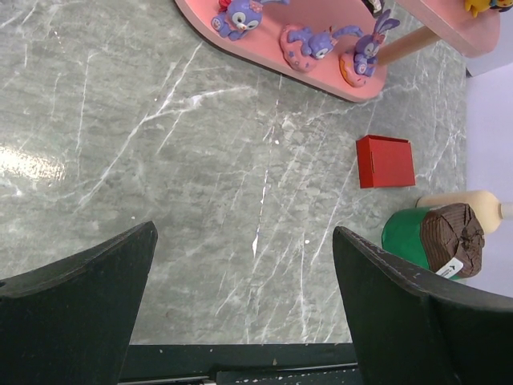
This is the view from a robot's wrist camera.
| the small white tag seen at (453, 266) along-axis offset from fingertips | 12.6 centimeters. |
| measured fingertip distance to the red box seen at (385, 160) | 43.9 centimeters. |
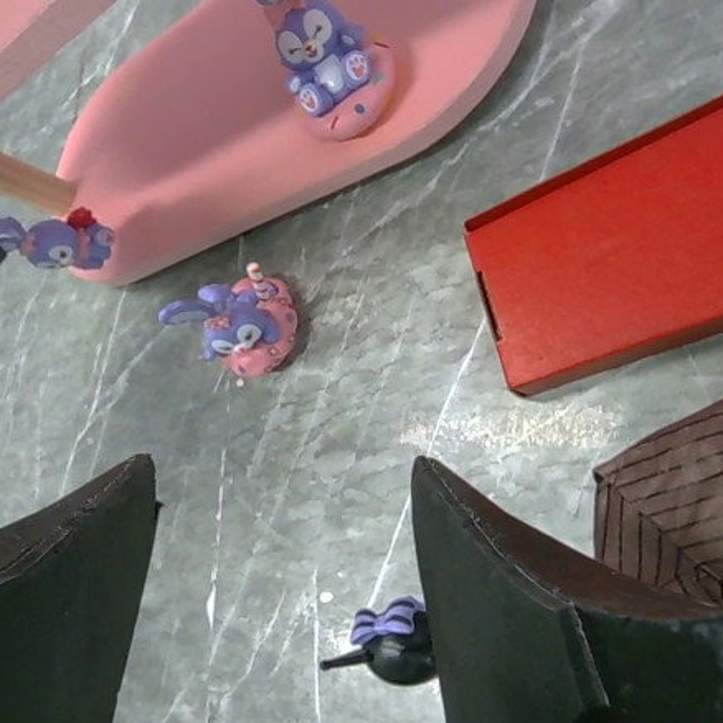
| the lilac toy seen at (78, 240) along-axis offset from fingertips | 26.5 centimeters. |
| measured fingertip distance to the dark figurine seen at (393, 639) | 14.7 centimeters. |
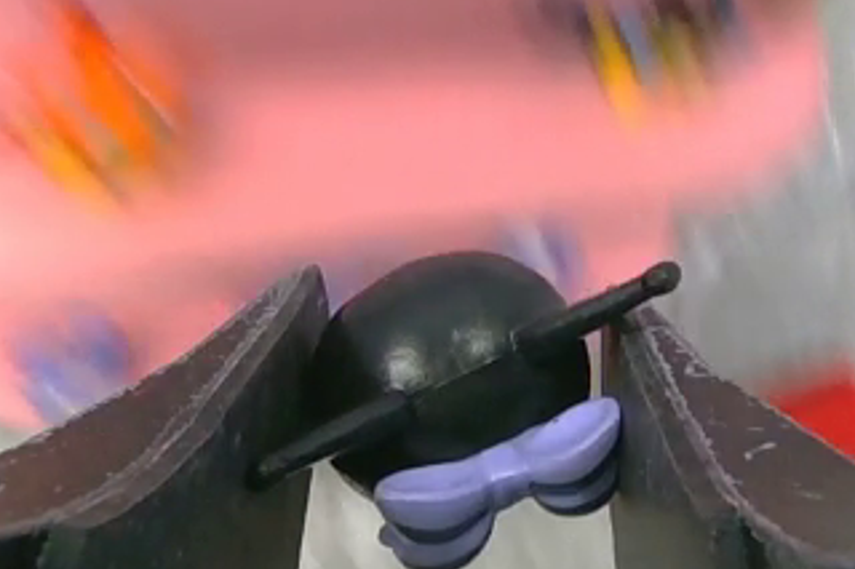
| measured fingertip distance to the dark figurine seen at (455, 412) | 2.6 centimeters. |
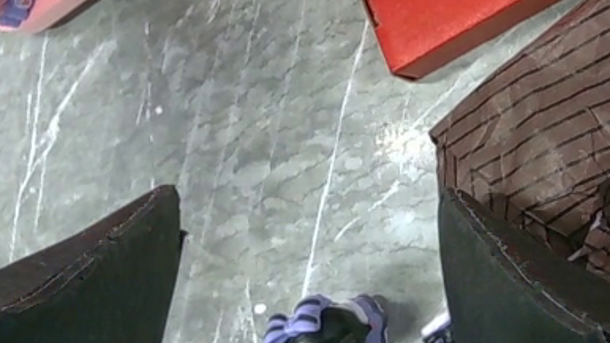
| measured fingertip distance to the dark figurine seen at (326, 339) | 11.9 centimeters. |
